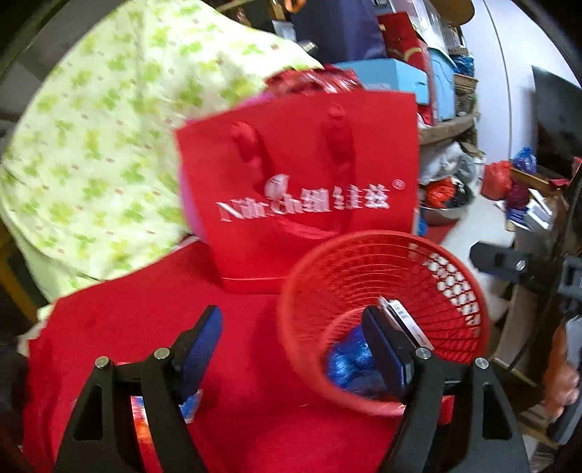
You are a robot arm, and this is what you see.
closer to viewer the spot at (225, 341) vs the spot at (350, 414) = The spot at (350, 414).
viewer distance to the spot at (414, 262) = 0.29 metres.
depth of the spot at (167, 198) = 0.80 metres.
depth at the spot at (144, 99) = 0.52 metres.
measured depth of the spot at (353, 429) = 0.21 metres.
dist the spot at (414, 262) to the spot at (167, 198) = 0.88 metres.
